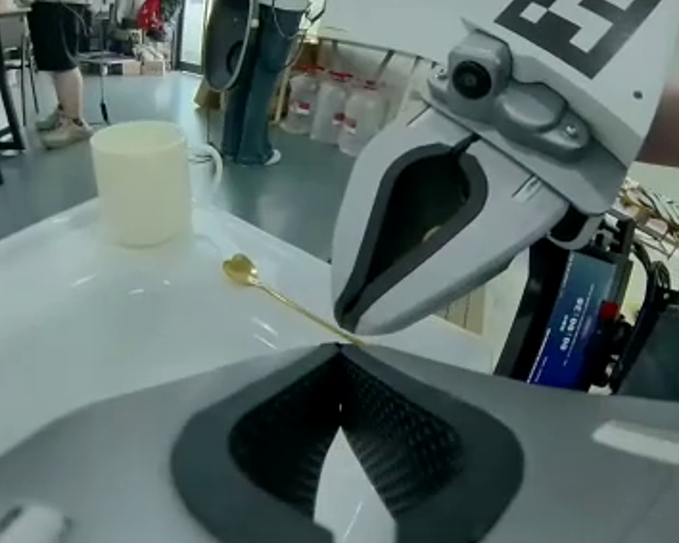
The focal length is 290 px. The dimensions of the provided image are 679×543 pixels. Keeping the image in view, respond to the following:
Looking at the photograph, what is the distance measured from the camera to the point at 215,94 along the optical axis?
2.036 m

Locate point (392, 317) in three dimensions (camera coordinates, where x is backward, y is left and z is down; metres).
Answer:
(-0.118, -0.021, 0.019)

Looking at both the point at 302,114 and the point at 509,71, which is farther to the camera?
the point at 302,114

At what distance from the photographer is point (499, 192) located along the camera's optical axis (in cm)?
11.0

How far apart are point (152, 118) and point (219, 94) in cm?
64.3

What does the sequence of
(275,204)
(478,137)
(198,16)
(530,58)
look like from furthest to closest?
1. (198,16)
2. (275,204)
3. (478,137)
4. (530,58)

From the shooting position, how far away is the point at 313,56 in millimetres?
1843

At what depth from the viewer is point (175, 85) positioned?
2496 mm

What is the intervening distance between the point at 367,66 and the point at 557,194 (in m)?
2.131

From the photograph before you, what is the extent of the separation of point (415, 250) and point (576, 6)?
4.81 inches

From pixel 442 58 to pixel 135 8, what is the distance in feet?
13.034

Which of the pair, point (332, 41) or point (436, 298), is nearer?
point (436, 298)

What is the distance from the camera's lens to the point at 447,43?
166.6 centimetres

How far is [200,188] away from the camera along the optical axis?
1.181 metres

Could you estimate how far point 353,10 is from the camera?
1.770 meters

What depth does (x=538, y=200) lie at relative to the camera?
102 millimetres

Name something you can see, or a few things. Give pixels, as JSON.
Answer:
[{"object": "cup", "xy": [140, 181]}]

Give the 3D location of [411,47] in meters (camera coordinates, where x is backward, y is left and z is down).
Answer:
(-1.791, -0.586, -1.730)
